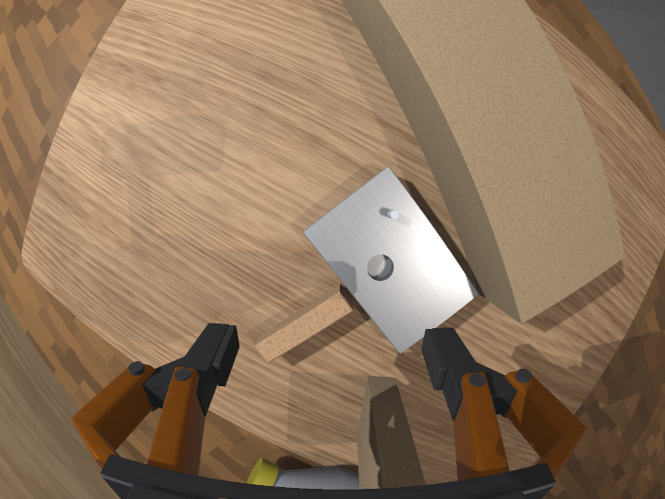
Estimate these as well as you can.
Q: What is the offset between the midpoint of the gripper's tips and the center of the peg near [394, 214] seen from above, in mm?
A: 49
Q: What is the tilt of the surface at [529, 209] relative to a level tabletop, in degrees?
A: 0
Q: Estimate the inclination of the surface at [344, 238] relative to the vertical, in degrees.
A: 90
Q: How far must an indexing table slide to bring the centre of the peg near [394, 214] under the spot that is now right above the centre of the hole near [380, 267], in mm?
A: 30
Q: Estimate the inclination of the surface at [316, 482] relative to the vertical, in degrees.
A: 8
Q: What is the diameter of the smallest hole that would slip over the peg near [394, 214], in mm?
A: 5
